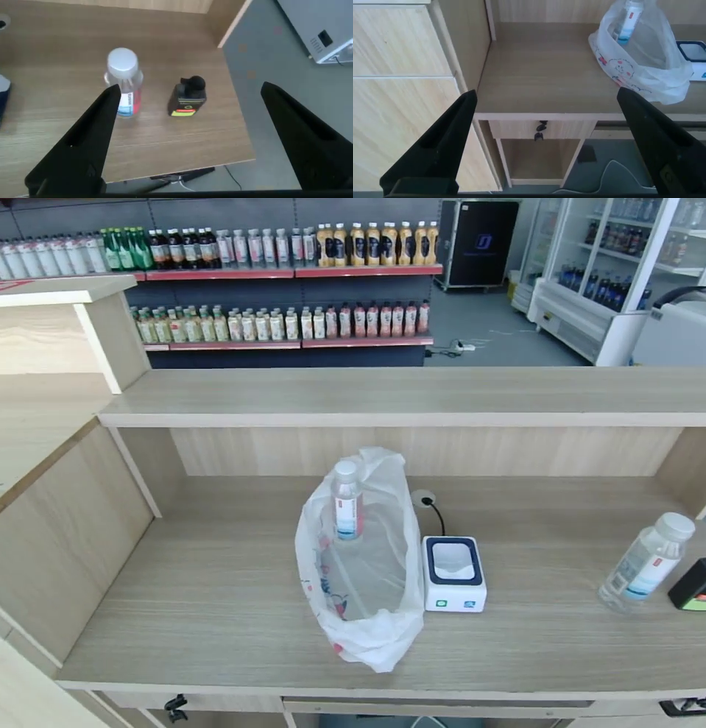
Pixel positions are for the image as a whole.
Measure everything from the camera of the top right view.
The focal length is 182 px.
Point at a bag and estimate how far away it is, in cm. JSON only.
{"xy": [640, 55], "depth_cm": 57.6}
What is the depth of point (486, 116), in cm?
44.2
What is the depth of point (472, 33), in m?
0.44
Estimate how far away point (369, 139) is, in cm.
53.6
